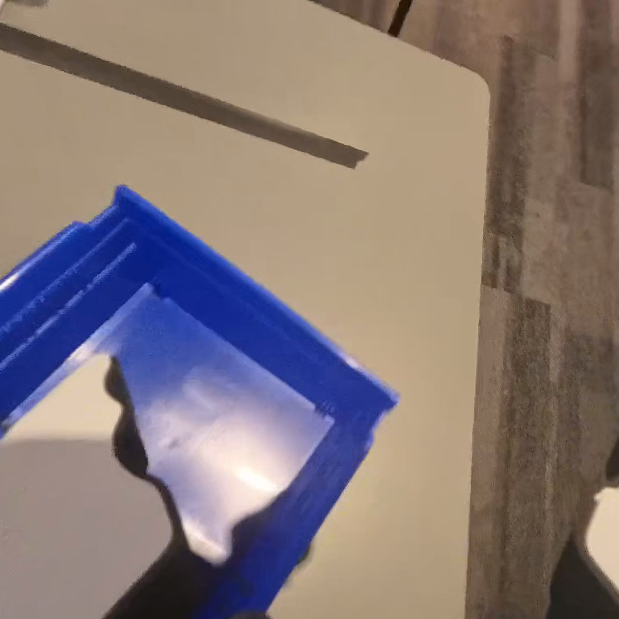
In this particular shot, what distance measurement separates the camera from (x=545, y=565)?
108.9 centimetres

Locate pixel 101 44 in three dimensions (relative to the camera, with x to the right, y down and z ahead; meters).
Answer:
(-0.166, -0.213, 0.468)

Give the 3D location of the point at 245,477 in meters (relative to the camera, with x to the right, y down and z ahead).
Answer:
(-0.045, 0.133, 0.356)

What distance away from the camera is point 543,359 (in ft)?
4.337

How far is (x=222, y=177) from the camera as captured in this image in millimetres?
447

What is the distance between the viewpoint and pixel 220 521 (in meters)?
0.341

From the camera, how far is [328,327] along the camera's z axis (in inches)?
16.33

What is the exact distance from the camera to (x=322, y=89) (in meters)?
0.507

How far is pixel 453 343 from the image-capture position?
435mm

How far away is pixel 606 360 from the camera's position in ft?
4.486

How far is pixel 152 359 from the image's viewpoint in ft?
1.236
